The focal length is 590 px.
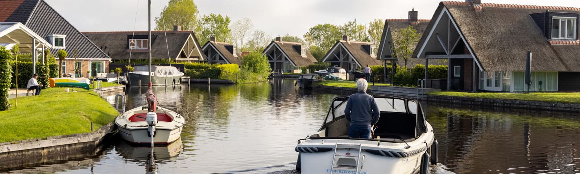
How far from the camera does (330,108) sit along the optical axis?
14.3m

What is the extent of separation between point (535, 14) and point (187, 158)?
32203 mm

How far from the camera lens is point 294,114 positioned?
94.2 feet

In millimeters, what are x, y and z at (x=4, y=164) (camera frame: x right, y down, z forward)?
(-7108, 1934, 14633)

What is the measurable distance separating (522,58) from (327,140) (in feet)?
96.4

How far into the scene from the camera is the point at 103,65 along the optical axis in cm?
6047

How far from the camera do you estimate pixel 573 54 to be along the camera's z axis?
38.5m

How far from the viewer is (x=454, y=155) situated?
16641 mm

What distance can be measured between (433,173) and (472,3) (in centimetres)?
2905

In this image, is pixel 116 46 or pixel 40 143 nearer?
pixel 40 143

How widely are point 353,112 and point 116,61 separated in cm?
6926

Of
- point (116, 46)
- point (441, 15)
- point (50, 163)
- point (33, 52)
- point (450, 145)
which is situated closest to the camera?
point (50, 163)

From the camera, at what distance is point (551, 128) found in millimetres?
22719

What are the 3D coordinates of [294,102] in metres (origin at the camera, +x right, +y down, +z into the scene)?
(0.27, 0.96, 37.41)

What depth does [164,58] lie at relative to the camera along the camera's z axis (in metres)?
72.2

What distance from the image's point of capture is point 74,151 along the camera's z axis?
16797 millimetres

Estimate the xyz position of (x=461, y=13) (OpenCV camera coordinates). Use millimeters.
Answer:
(11412, -4857, 39125)

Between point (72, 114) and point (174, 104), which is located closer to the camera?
point (72, 114)

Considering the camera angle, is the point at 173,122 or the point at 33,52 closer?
the point at 173,122

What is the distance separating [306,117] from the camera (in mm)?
27234

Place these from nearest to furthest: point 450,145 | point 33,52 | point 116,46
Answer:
1. point 450,145
2. point 33,52
3. point 116,46

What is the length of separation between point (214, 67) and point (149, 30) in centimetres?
3596

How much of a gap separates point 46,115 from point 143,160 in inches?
205
